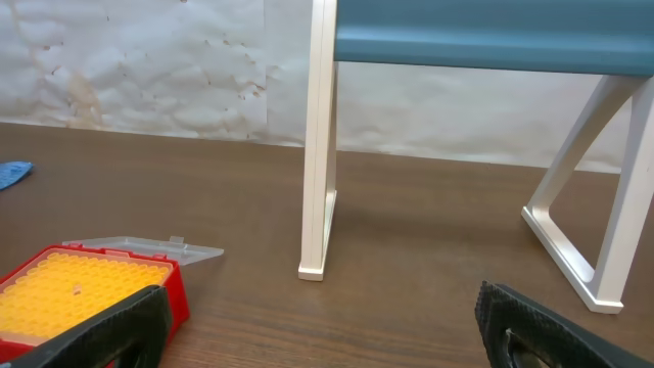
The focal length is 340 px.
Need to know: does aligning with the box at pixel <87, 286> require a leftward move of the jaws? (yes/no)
Yes.

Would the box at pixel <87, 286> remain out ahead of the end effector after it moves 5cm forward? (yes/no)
Yes.

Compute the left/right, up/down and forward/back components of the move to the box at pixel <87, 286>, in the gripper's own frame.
Left 18.8cm, down 11.9cm, forward 11.5cm.

